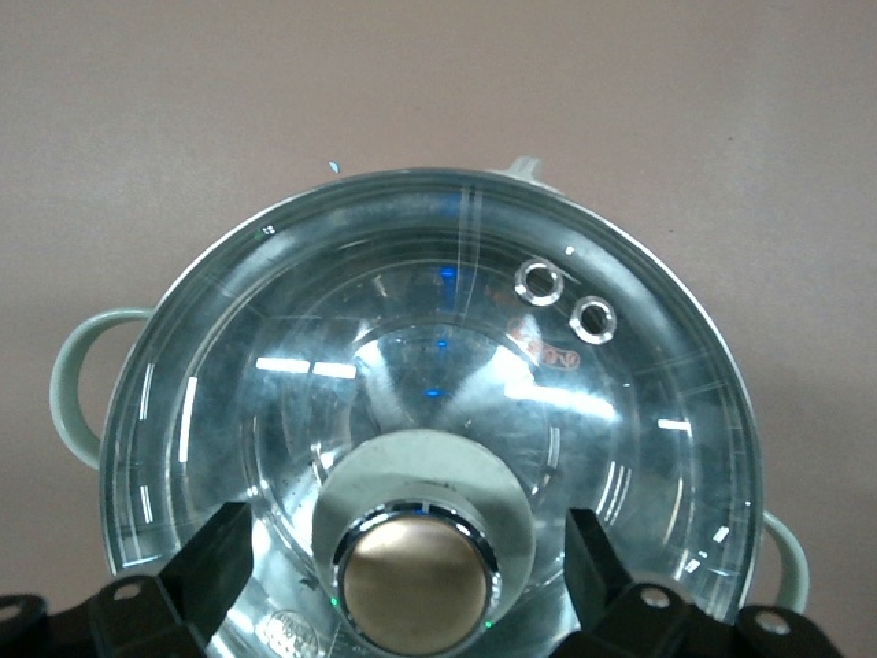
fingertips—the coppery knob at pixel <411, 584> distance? 33 mm.
